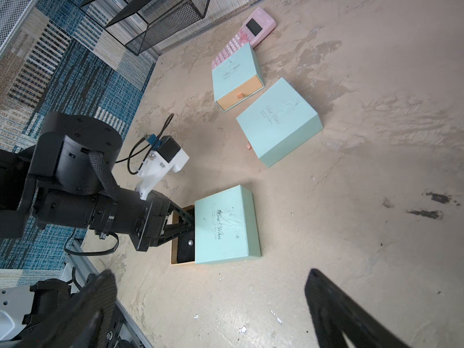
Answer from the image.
Moving forward 400 millimetres along where it's aimed, does the hand stay short of the pulled-out tan drawer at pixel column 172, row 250? True or false? false
Compute the distance along the gripper's forward axis from the finger tips to the mint-green jewelry box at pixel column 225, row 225. Write numbers in words. one hundred sixty-one millimetres
Is the target, the pulled-out tan drawer, left or right of where the fingers are? left
Does the end effector have to travel left to line up with the mint-green jewelry box? True or false? false
